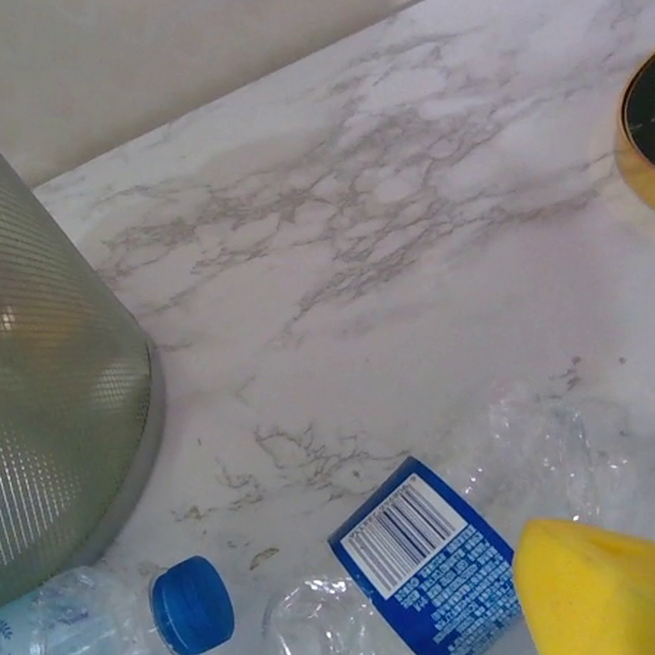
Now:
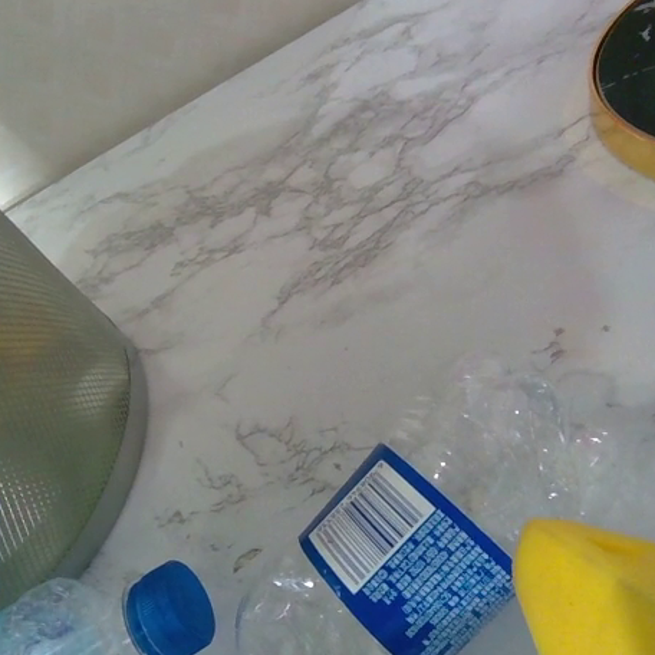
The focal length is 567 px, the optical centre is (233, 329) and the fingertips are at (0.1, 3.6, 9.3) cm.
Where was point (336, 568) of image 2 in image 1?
[369, 573]
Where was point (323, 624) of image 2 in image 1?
[354, 625]
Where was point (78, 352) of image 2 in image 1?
[102, 344]
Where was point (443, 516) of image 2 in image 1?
[474, 531]
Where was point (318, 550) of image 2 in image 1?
[350, 556]
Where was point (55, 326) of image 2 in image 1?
[81, 316]
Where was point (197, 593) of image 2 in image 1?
[219, 589]
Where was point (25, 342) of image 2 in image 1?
[53, 329]
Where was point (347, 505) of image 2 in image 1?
[380, 514]
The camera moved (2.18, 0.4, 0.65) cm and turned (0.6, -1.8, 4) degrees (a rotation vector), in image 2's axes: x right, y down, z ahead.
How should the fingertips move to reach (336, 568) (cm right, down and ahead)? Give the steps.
Same point in image 1: (369, 573)
Lens distortion: small
Corrected for the turn = (369, 573) rotated by (-0.6, 1.8, -4) degrees = (406, 571)
Parallax in x = 406 - 336 = 70 px
Pixels from centre = 406 - 233 = 173 px
Depth = (focal length · move right - pixels from centre · move ahead) / parallax = (567 · 2.18 - 173 · 0.65) / 70 = (1236.06 - 112.45) / 70 = 1123.61 / 70 = 16.1 cm
Right of the camera = (x - centre x) · depth / focal length = (336 - 233) · 16.1 / 567 = 2.9 cm
Down from the camera = (y - centre y) · depth / focal length = (568 - 329) · 16.1 / 567 = 6.8 cm
From the fingertips = (right, down, depth) - fingertips = (2.9, 6.8, 16.1) - (0.1, 3.6, 9.3) = (2.8, 3.2, 6.8) cm
If I closed now, would that point be between the fingertips? no
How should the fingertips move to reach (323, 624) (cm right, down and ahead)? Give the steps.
Same point in image 1: (354, 625)
Lens distortion: small
Corrected for the turn = (354, 625) rotated by (-0.6, 1.8, -4) degrees = (394, 625)
Parallax in x = 394 - 323 = 71 px
Pixels from centre = 394 - 233 = 161 px
Depth = (focal length · move right - pixels from centre · move ahead) / parallax = (567 · 2.18 - 161 · 0.65) / 71 = (1236.06 - 104.65) / 71 = 1131.41 / 71 = 15.9 cm
Right of the camera = (x - centre x) · depth / focal length = (323 - 233) · 15.9 / 567 = 2.5 cm
Down from the camera = (y - centre y) · depth / focal length = (624 - 329) · 15.9 / 567 = 8.3 cm
From the fingertips = (right, down, depth) - fingertips = (2.5, 8.3, 15.9) - (0.1, 3.6, 9.3) = (2.4, 4.7, 6.6) cm
If I closed now, would that point be between the fingertips? no
